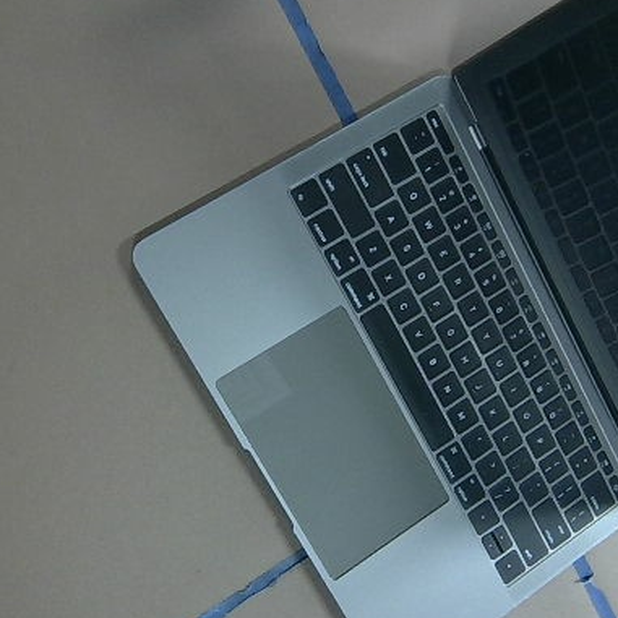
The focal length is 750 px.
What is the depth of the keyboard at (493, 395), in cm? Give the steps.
Actual span ≈ 27.5 cm
Opposite edges: (363, 149), (569, 538)
Span in the image = √((569 − 363)² + (538 − 149)²) = 440 px
Distance from the camera = focal length × actual span ÷ span in the image = 750 × 27.5 ÷ 440 = 46.9 cm
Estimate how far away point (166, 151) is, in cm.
40.3
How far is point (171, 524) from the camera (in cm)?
41.5
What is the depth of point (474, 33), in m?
0.450
